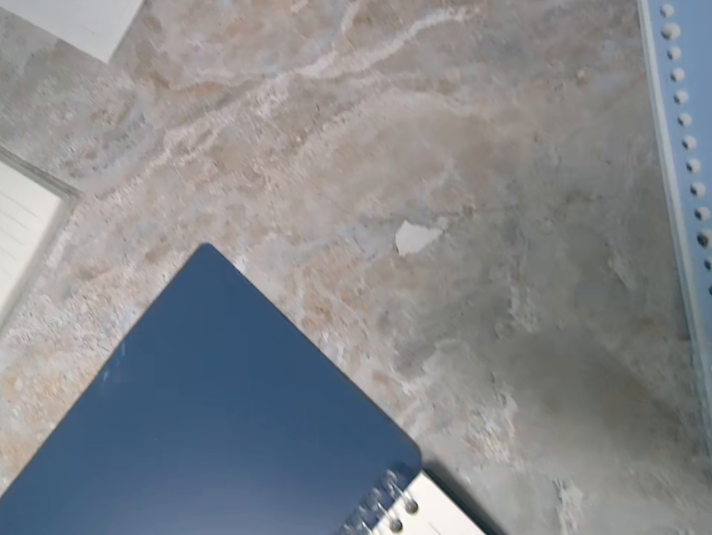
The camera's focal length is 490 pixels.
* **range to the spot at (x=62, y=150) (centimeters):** 29.0
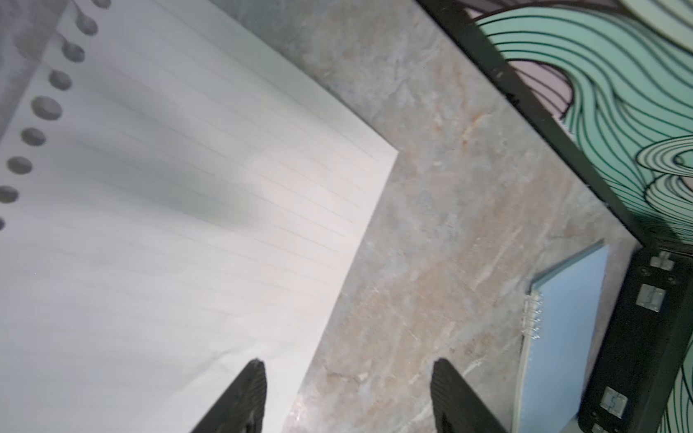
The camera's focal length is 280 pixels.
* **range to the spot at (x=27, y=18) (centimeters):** 9.0
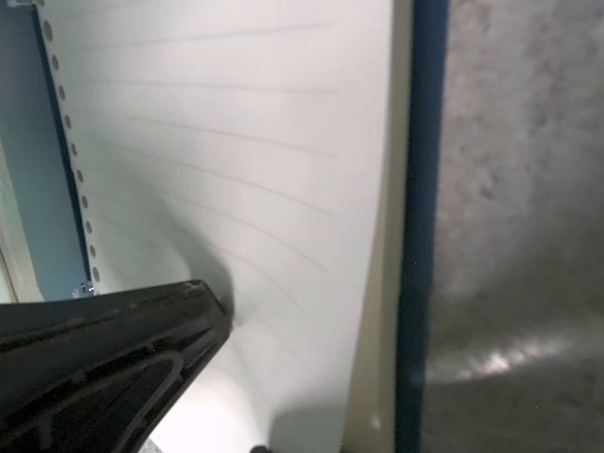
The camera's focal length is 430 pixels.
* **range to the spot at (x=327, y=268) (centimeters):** 8.4
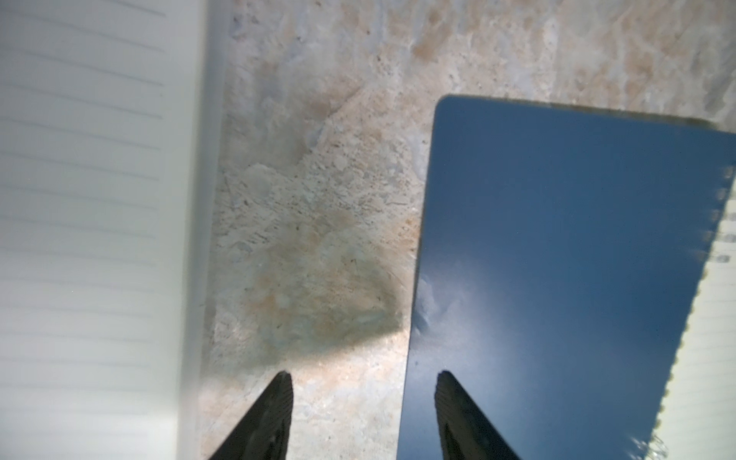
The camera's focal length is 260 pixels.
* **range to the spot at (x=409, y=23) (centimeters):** 9.4
